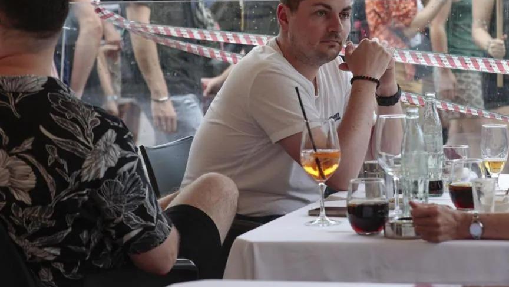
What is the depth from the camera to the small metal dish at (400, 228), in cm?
640.2
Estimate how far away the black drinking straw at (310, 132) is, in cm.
706.8
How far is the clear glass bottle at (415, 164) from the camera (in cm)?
719.6
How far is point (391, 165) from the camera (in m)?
7.57
